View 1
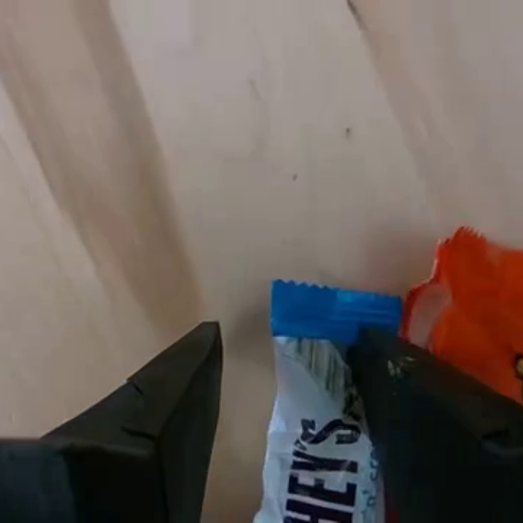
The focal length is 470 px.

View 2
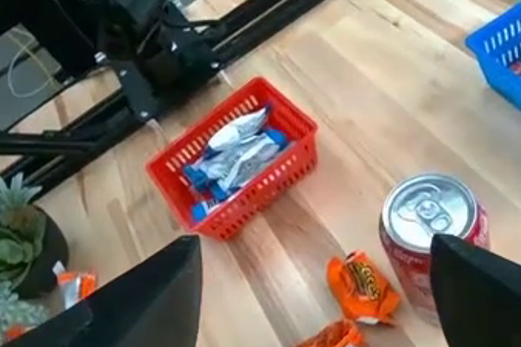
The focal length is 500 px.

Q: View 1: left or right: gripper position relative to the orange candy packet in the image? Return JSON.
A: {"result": "left"}
